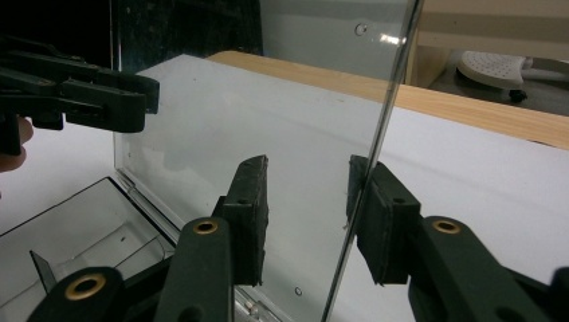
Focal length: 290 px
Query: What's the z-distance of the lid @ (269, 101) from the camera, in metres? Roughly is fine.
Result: 0.10 metres
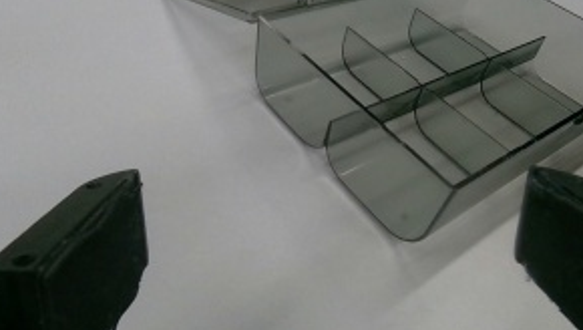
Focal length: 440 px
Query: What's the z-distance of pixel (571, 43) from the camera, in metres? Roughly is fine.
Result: 0.27 metres
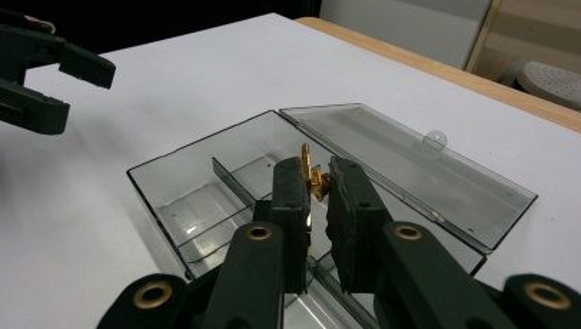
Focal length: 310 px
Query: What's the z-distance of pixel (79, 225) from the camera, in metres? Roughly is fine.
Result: 0.22 metres
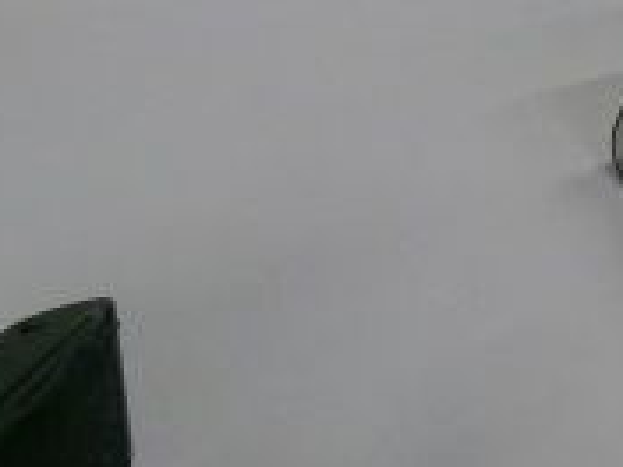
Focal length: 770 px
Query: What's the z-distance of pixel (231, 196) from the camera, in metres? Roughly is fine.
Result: 0.22 metres
